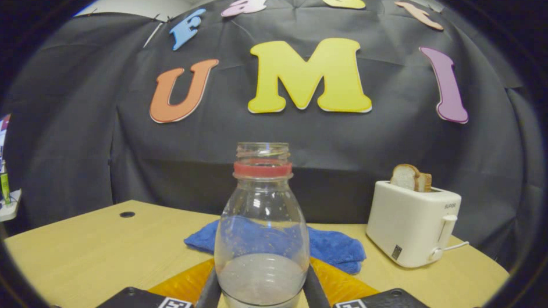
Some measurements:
> Estimate the distance between the camera and the surface at column 408, row 175. Give it in millimetres.
334 mm.
> Does the white toaster @ column 412, row 222 fall at a range of less than 600 mm from the camera? Return a boolean.
True
> Find the depth of the surface at column 167, row 192. Give it in millimetres.
646 mm.
> Please compute the straight-line distance between the surface at column 370, row 189 and the white toaster @ column 412, row 222. Give it in millimetres.
216 mm.
